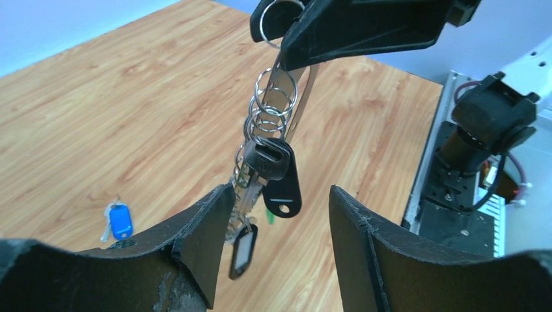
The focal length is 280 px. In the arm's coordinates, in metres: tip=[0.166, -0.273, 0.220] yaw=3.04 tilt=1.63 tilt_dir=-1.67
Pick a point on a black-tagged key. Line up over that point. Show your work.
Black-tagged key: at (288, 198)
Going straight down, the gripper lands at: (278, 191)
Gap right in the picture ≈ 0.006 m
Gap up in the picture ≈ 0.000 m
Picture right, in the arm's axes = (cos(yaw), sin(yaw)) = (cos(3.04), sin(3.04)) = (-0.995, 0.101)
Picture up, in the arm's axes = (-sin(yaw), cos(yaw)) = (-0.101, -0.995)
Move = gap right × picture right + gap up × picture up = 0.006 × (-0.995, 0.101) + 0.000 × (-0.101, -0.995) = (-0.006, 0.001) m
New position = tip + move = (0.166, -0.273) + (-0.006, 0.001) = (0.160, -0.272) m
Length of the move = √((-0.006)² + 0.001²) = 0.006 m
Lined up already (within 0.02 m)? 0.006 < 0.02, so yes
